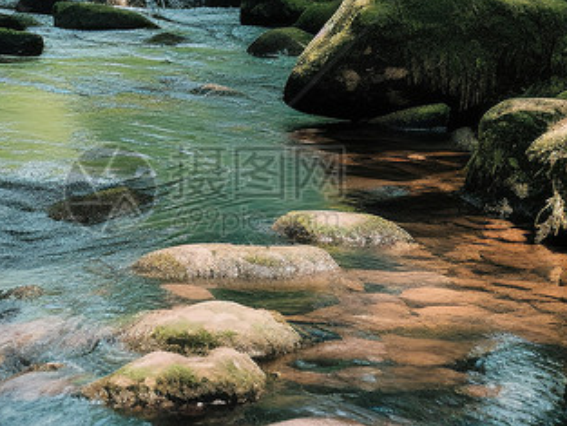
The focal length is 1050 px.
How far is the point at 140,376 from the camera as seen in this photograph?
11.4 ft

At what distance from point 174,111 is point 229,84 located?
1.13 meters

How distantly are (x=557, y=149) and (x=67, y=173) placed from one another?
2.92 m

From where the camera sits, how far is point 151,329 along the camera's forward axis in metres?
3.88

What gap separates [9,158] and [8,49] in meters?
4.38

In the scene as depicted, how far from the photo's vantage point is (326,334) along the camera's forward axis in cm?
404

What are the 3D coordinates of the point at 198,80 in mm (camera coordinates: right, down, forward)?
(-780, -1204, 9539)

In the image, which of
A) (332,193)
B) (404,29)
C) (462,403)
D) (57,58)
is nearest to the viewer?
(462,403)

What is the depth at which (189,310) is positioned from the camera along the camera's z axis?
3991mm

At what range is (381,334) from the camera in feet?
13.3

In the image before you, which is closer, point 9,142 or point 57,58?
point 9,142

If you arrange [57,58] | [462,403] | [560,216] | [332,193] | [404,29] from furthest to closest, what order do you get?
[57,58]
[404,29]
[332,193]
[560,216]
[462,403]

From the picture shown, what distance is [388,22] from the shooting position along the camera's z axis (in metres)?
7.56

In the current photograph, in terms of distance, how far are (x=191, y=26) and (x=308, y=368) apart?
9394 mm

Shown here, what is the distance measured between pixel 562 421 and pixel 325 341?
0.94m

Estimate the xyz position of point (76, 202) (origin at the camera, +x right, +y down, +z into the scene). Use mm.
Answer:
(-1171, -62, 5901)

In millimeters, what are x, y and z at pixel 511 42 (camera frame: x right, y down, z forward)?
(1625, -1223, 7679)

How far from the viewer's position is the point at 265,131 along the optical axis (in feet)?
25.3

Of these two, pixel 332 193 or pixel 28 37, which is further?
pixel 28 37

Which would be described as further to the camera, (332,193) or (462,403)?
(332,193)

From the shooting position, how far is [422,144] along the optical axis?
7524 millimetres

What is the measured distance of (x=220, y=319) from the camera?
3889 millimetres

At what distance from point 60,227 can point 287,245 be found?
1.27 m
